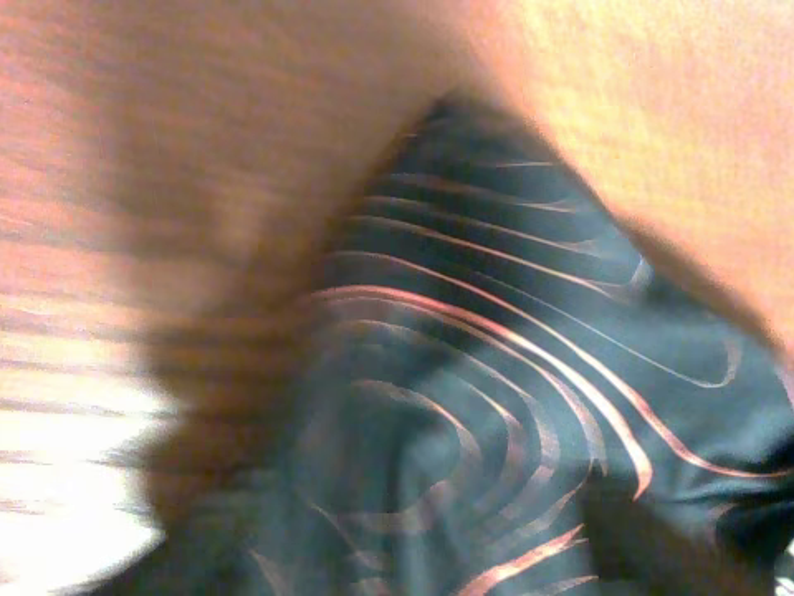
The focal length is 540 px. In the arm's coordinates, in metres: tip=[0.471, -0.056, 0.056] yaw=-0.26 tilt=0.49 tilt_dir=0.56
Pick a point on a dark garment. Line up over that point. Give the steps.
Dark garment: pixel (525, 374)
Where the gripper would land: (349, 401)
Offset right in the picture ~ 0.054 m
Offset up in the picture ~ 0.004 m
Picture right, in the arm's axes = (cos(yaw), sin(yaw)) = (cos(-0.26), sin(-0.26)) = (0.966, -0.257)
Picture up, in the arm's axes = (-sin(yaw), cos(yaw)) = (0.257, 0.966)
Move = offset right * picture right + offset up * picture up = 0.054 * (0.966, -0.257) + 0.004 * (0.257, 0.966) = (0.053, -0.010) m
Goal = tip + move = (0.471, -0.056) + (0.053, -0.010) = (0.524, -0.066) m
Length of the move = sqrt(0.053**2 + (-0.010)**2) = 0.054 m
Lined up before moving (within 0.02 m)? 0.054 >= 0.02, so no
